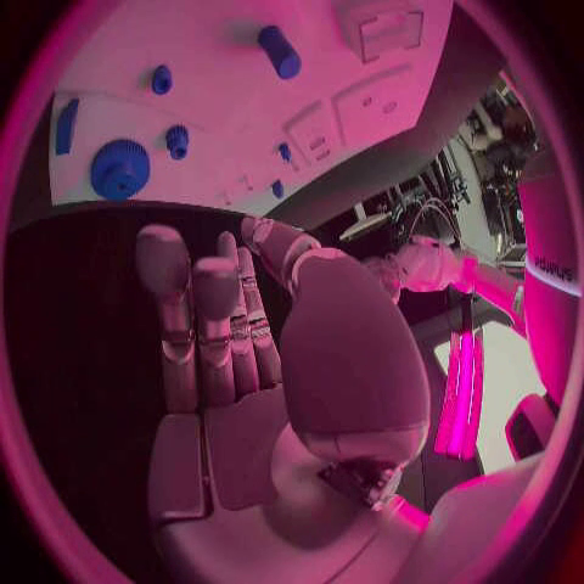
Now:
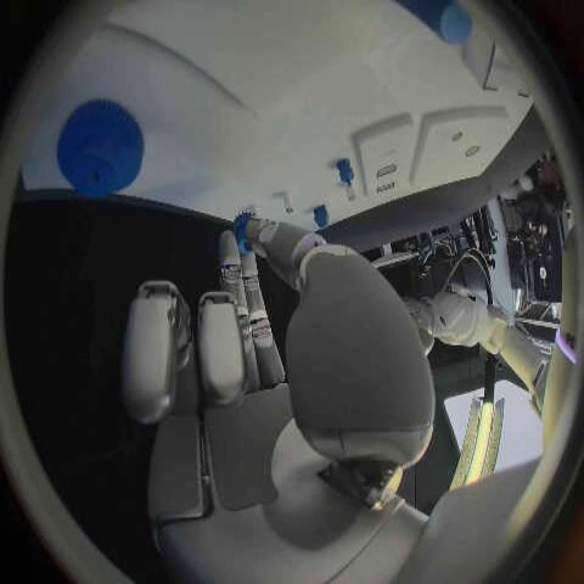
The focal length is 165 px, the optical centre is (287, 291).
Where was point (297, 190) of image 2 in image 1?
[254, 173]
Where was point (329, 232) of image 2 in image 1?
[290, 203]
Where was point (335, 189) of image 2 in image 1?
[283, 166]
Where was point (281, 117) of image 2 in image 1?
[232, 130]
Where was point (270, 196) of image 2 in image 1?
[236, 181]
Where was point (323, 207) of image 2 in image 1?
[278, 182]
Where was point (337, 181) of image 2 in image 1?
[282, 160]
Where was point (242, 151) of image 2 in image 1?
[211, 155]
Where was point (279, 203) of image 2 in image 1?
[243, 185]
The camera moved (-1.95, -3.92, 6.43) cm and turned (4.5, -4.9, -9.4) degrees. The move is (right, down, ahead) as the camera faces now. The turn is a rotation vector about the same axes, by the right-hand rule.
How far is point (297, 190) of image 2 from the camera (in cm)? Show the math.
Same point in image 1: (254, 173)
Lens distortion: too large to triangulate
Depth by eye ≈ 17.1 cm
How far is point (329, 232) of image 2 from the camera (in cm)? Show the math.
Same point in image 1: (290, 203)
Lens distortion: too large to triangulate
Depth by eye ≈ 33.4 cm
